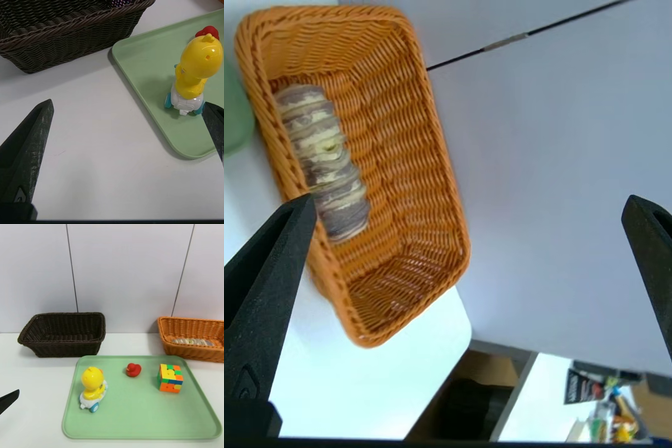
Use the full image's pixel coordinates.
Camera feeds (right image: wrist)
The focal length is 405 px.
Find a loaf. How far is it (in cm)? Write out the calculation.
Position in the image: (323, 161)
Edges: (295, 84), (355, 236)
Span in pixels = √((355 - 295)² + (236 - 84)²) = 163 px
Actual span ≈ 15.0 cm
Depth = focal length × actual span / span in pixels = 405 × 15.0 / 163 = 37.3 cm
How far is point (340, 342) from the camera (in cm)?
44.3
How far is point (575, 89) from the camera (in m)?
0.352
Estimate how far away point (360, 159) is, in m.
0.455
